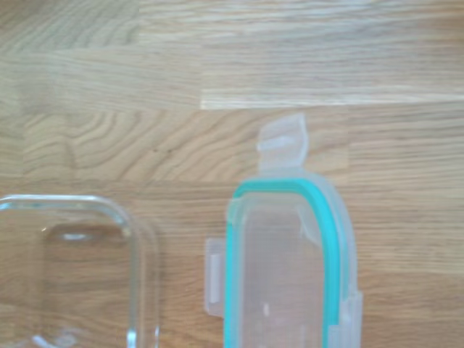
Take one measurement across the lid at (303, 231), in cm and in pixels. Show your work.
True size ≈ 7.9 cm
Edge pixels: (227, 231), (351, 231)
Size in pixels = 351 - 227 = 124 px
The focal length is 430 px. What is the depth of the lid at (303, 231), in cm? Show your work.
Depth = focal length · true size / size in pixels = 430 · 7.9 / 124 = 27.4 cm
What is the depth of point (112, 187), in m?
0.32
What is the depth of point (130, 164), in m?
0.32
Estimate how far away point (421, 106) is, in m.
0.26
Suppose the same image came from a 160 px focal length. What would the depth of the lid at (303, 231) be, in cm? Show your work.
Depth = focal length · true size / size in pixels = 160 · 7.9 / 124 = 10.2 cm
